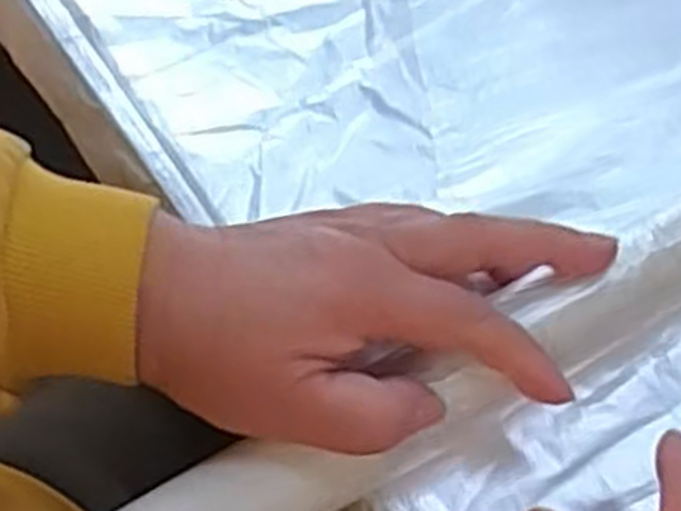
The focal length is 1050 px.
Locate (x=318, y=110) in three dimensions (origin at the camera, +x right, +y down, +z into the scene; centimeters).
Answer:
(-1.0, -6.3, 46.2)

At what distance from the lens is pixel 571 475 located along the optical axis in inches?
15.52

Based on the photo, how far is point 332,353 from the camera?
347 millimetres

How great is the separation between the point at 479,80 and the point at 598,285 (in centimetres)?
12.3

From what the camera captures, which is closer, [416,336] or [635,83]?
[416,336]

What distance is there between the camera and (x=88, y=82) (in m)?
0.47

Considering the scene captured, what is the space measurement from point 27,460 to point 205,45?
0.20m

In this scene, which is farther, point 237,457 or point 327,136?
point 327,136

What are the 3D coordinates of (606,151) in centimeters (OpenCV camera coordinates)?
(11.2, -4.4, 45.4)

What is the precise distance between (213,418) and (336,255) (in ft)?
0.23

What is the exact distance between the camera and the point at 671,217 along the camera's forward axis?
0.41 meters

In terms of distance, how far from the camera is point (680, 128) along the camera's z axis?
1.495 feet

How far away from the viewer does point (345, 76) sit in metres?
0.47

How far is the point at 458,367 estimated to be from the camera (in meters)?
0.37

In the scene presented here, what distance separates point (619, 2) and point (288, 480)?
0.27 metres

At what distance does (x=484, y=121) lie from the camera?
462 millimetres

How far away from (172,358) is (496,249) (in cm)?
12.3

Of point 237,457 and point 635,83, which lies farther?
point 635,83

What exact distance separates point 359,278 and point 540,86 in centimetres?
16.2

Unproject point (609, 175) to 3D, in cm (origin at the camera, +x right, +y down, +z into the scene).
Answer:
(11.2, -3.3, 44.9)

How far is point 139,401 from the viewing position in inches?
18.41
